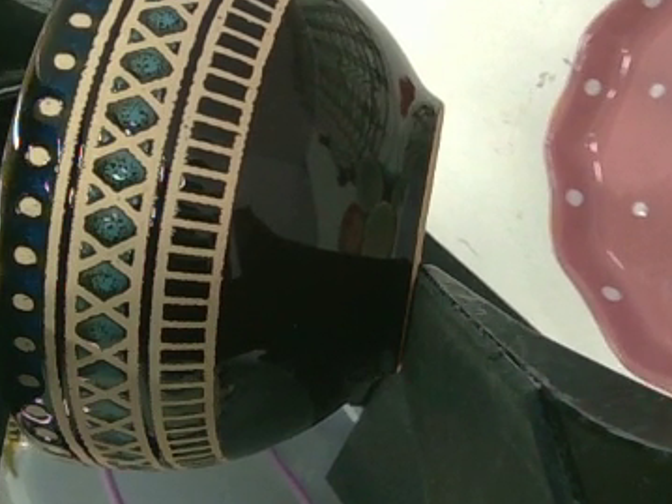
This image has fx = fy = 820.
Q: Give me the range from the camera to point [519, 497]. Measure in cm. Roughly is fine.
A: 9 cm
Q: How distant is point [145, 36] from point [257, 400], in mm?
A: 60 mm
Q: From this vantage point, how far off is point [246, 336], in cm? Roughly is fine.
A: 13 cm
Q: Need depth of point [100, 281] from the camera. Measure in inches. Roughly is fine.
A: 5 in
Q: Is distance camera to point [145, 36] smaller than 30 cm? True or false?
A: true
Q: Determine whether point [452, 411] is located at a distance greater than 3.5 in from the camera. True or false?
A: true
